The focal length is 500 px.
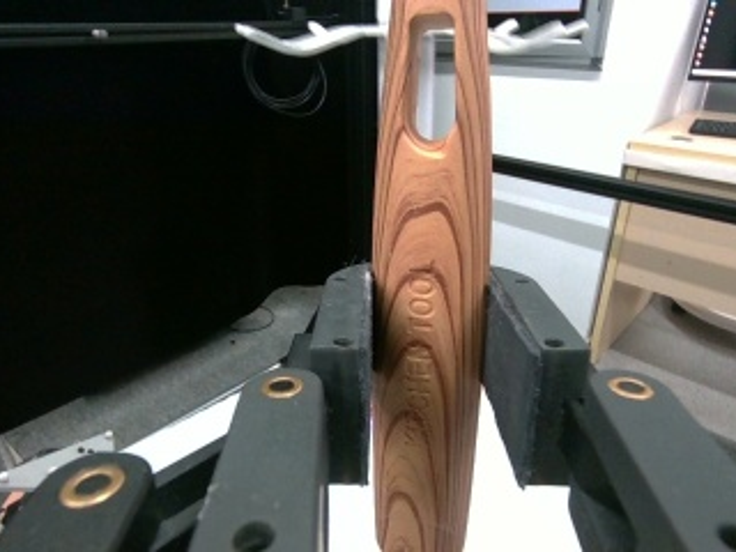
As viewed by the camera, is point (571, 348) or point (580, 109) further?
point (580, 109)

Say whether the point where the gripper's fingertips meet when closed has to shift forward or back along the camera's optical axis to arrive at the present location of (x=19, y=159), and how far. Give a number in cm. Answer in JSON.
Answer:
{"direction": "forward", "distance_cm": 96.0}

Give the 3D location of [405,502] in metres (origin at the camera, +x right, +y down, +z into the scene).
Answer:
(0.009, 0.053, 0.117)

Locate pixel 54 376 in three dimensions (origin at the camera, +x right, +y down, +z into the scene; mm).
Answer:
(-793, 253, 1286)

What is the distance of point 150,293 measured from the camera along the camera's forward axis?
55.26 inches

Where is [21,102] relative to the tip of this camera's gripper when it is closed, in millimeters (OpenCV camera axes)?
(-720, -362, 928)

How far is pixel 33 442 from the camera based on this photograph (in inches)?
49.73

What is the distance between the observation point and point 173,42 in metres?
1.220

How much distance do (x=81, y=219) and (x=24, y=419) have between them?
0.528 metres

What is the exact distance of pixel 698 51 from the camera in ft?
4.829

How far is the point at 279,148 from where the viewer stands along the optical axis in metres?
1.546

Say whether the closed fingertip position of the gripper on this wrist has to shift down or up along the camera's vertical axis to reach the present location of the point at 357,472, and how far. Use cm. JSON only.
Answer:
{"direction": "down", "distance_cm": 2.6}

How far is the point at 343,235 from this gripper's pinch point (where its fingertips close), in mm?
1743

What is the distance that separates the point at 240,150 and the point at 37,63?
520 mm

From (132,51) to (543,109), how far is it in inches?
42.74

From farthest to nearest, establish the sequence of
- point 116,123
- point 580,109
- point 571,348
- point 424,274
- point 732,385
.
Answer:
point 732,385 > point 580,109 > point 116,123 > point 424,274 > point 571,348

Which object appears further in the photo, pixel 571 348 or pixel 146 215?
pixel 146 215

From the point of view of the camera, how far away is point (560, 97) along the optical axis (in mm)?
1384

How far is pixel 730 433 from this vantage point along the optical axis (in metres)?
1.349

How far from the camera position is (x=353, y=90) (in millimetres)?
1453

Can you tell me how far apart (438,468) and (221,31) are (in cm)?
139.1

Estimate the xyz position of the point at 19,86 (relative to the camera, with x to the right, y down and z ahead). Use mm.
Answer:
(-704, -384, 1028)

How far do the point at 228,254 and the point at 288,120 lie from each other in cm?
44.7

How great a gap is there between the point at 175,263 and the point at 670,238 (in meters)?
1.369

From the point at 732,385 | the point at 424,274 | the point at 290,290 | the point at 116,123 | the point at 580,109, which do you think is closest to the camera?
the point at 424,274

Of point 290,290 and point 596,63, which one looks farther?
point 290,290

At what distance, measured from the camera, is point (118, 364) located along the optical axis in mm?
1405
